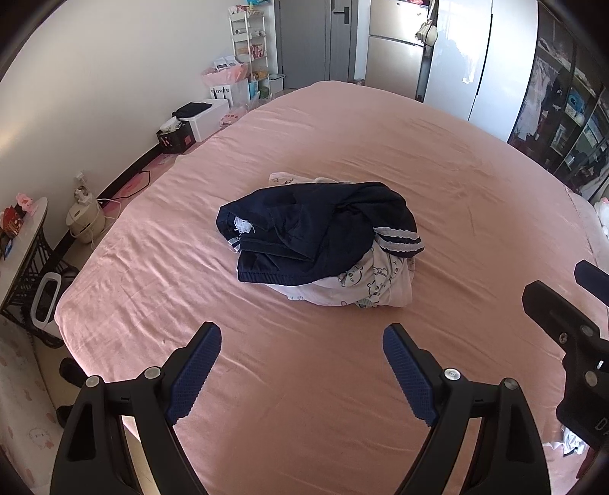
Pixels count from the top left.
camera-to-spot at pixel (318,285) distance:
25.8 centimetres.
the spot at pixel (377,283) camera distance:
24.6 centimetres.
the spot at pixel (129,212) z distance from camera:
37.9 centimetres.
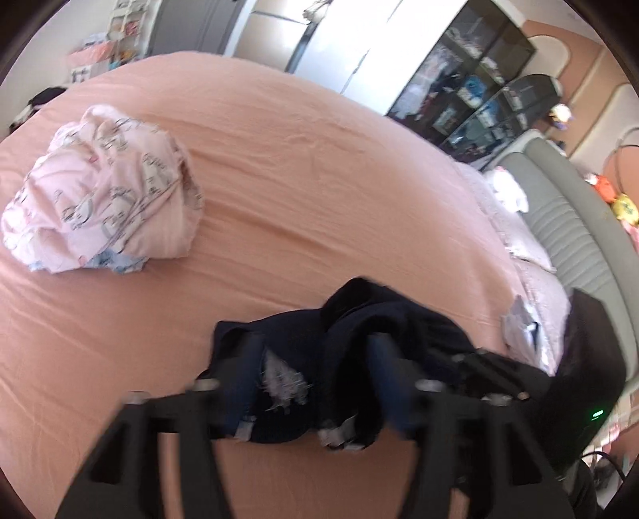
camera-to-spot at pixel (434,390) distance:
7.1 centimetres.
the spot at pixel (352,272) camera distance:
27.8 centimetres.
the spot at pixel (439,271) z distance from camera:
36.5 centimetres.
